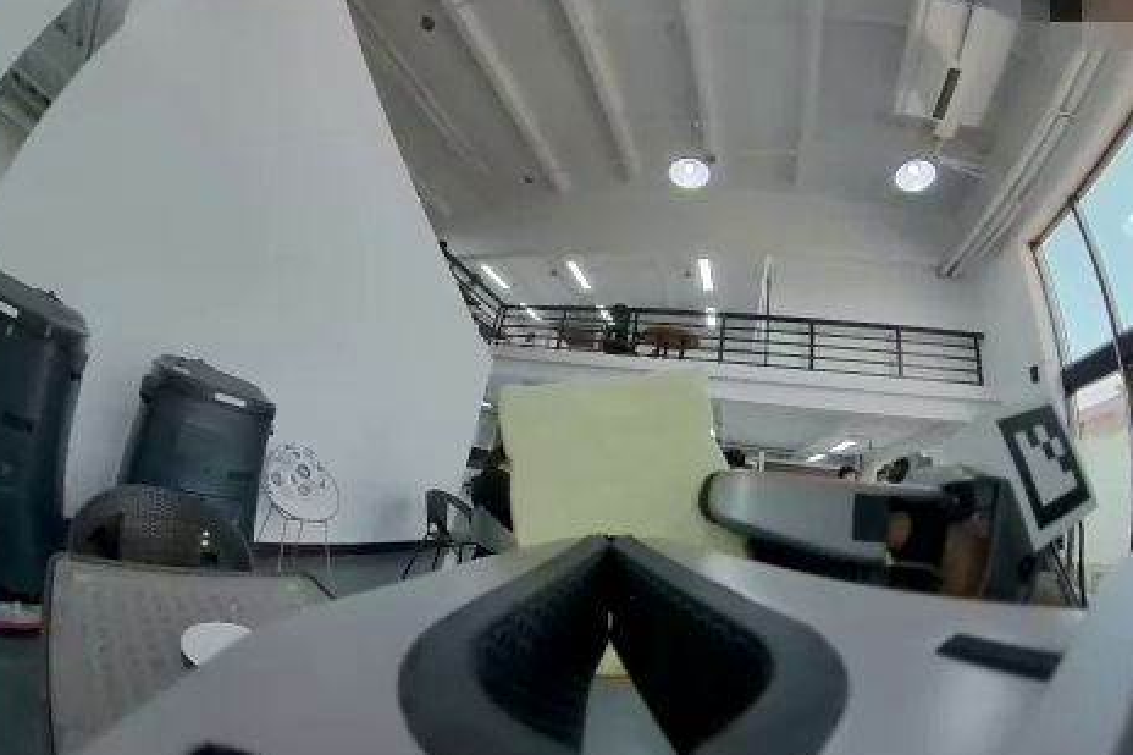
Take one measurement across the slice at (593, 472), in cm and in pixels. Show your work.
Physical size ≈ 9.8 cm
Edges: (510, 481), (724, 459)
Apparent size = √((724 − 510)² + (481 − 459)²) = 215 px
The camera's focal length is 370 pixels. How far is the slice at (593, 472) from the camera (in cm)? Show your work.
Distance = focal length × physical size / apparent size = 370 × 9.8 / 215 = 16.9 cm
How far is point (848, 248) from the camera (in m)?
5.156
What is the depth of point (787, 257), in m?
5.546
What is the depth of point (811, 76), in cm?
368.4
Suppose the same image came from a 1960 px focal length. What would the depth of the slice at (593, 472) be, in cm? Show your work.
Distance = focal length × physical size / apparent size = 1960 × 9.8 / 215 = 89.3 cm
